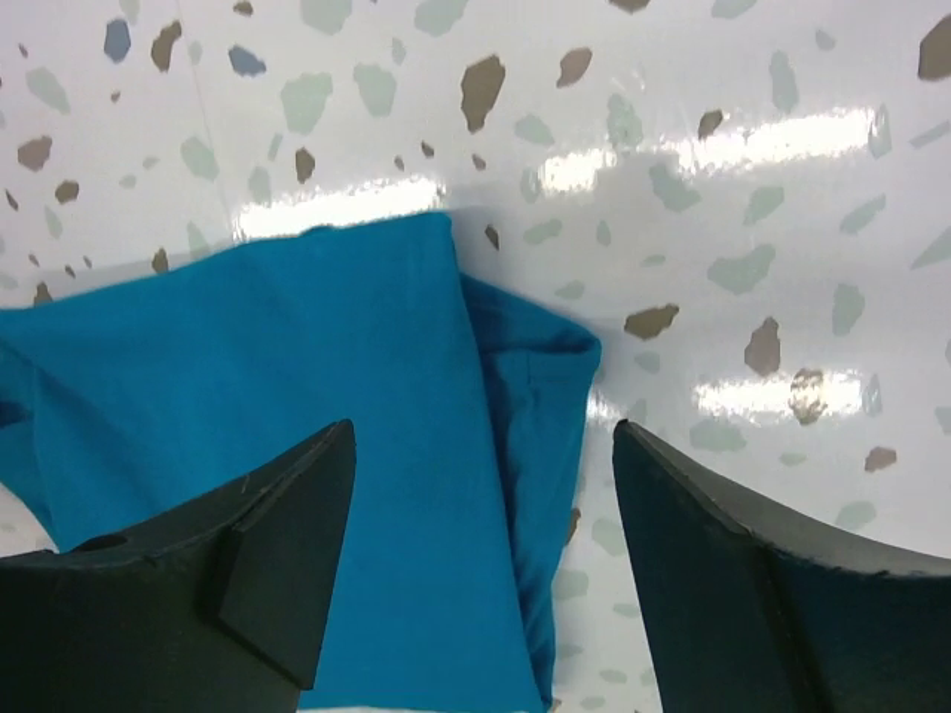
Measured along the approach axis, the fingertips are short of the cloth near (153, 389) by 66 mm.
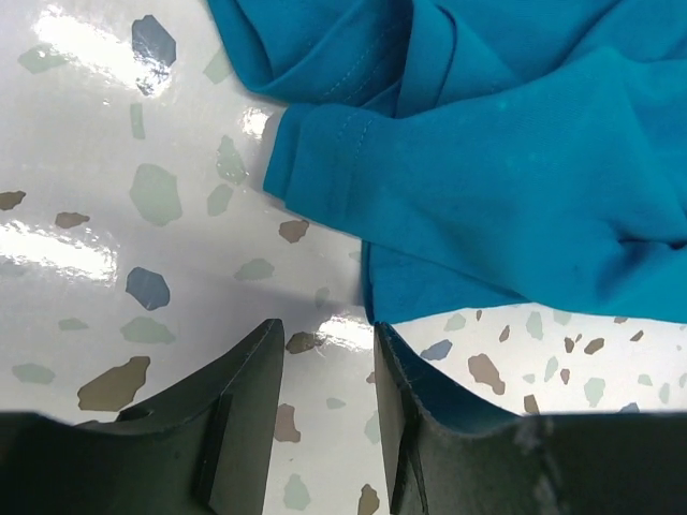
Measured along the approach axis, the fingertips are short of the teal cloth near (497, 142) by 17 mm.
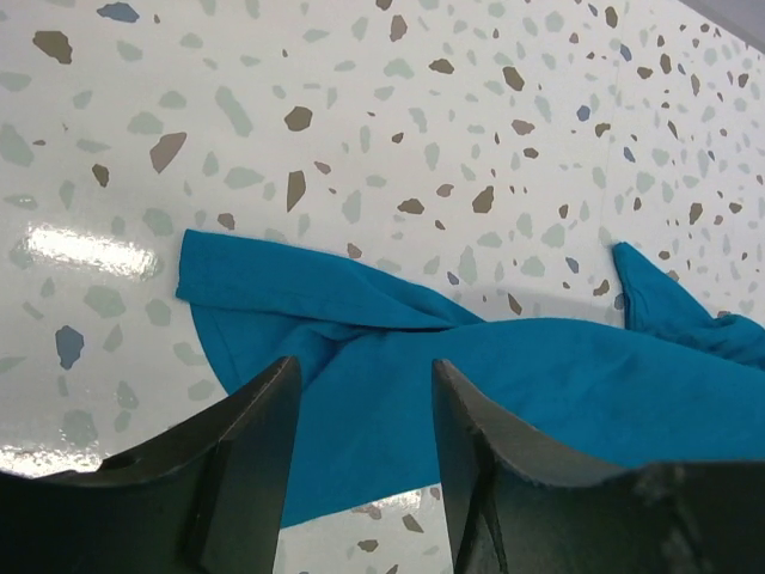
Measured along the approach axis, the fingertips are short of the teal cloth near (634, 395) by 68 mm.
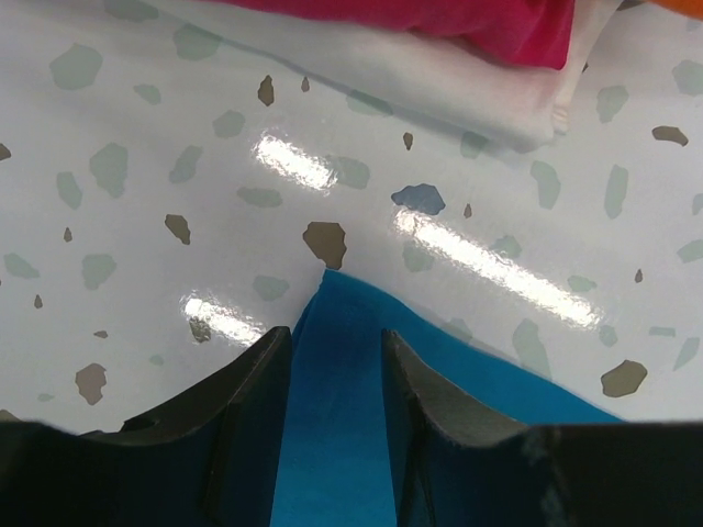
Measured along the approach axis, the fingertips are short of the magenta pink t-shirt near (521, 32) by 42 mm.
